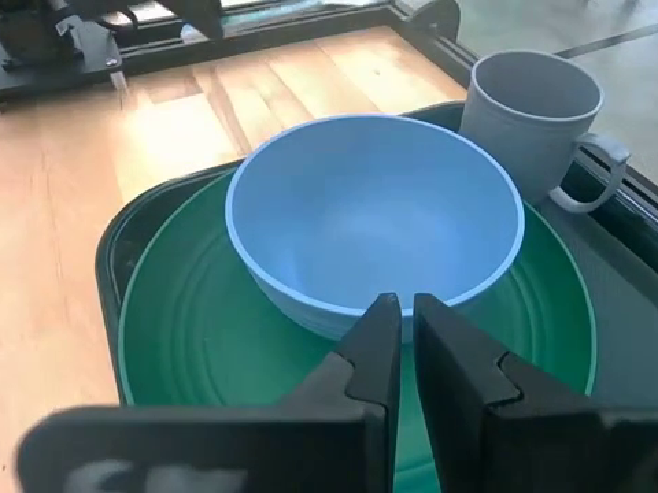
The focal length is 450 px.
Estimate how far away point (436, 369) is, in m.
0.084
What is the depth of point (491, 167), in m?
0.244
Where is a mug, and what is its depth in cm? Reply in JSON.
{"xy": [535, 97], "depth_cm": 32.7}
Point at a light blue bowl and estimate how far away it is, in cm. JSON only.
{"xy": [373, 204], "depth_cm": 28.9}
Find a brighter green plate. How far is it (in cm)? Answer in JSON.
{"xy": [214, 351], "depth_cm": 24.5}
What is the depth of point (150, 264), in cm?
25.0
